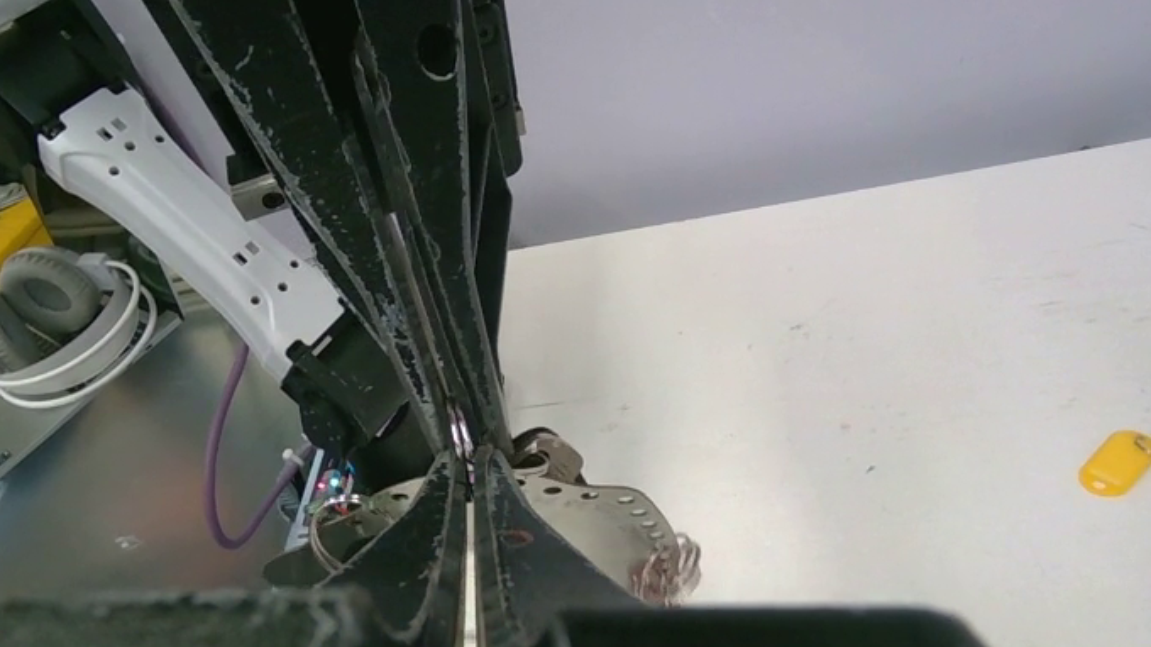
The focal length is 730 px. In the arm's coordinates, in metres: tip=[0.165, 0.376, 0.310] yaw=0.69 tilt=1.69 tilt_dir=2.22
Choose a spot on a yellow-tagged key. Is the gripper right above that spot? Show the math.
Yellow-tagged key: pixel (1123, 458)
Where the gripper would land: below the image
Gap right in the image: about 0.289 m
Gap up in the image: about 0.168 m
Image right, in the arm's axes = (cos(yaw), sin(yaw)) = (cos(0.69), sin(0.69)) = (0.771, 0.637)
Image up, in the arm's axes = (-sin(yaw), cos(yaw)) = (-0.637, 0.771)
Move = gap right * image right + gap up * image up = 0.289 * (0.771, 0.637) + 0.168 * (-0.637, 0.771) = (0.116, 0.314) m
New position = tip + move = (0.165, 0.376) + (0.116, 0.314) = (0.281, 0.690) m
Length of the move = sqrt(0.116^2 + 0.314^2) = 0.335 m
Lined up (within 0.02 m)? 0.335 >= 0.02, so no
